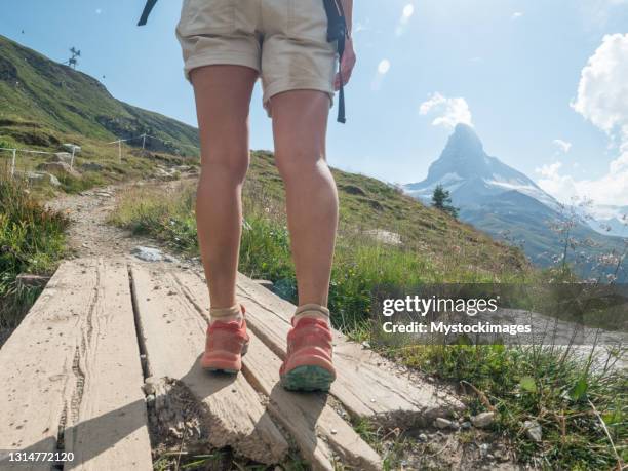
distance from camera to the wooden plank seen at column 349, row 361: 45.9 inches.
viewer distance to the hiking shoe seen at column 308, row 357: 38.3 inches.
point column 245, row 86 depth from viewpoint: 43.0 inches.
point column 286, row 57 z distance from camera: 41.0 inches.
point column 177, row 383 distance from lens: 40.5 inches.
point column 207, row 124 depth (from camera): 42.3 inches.
